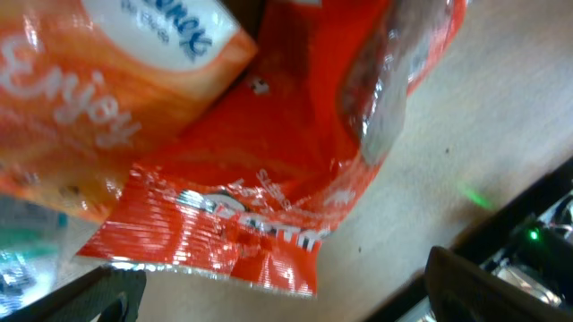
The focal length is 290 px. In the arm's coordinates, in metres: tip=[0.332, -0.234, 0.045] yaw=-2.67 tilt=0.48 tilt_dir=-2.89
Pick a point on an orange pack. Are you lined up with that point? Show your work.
Orange pack: at (237, 198)
Spot straight below the gripper: (264, 231)
Gap right in the picture ≈ -0.010 m
Gap up in the picture ≈ 0.024 m
Picture right, in the arm's axes = (cos(yaw), sin(yaw)) = (cos(-2.67), sin(-2.67)) = (-0.891, -0.454)
Picture up, in the arm's axes = (-sin(yaw), cos(yaw)) = (0.454, -0.891)
Move = gap right × picture right + gap up × picture up = -0.010 × (-0.891, -0.454) + 0.024 × (0.454, -0.891) = (0.020, -0.017) m
Target = tip + move = (0.332, -0.234) + (0.020, -0.017) = (0.352, -0.251) m
Length of the move = √(0.020² + (-0.017)²) = 0.026 m
Lined up (within 0.02 m)? 0.026 ≥ 0.02, so no
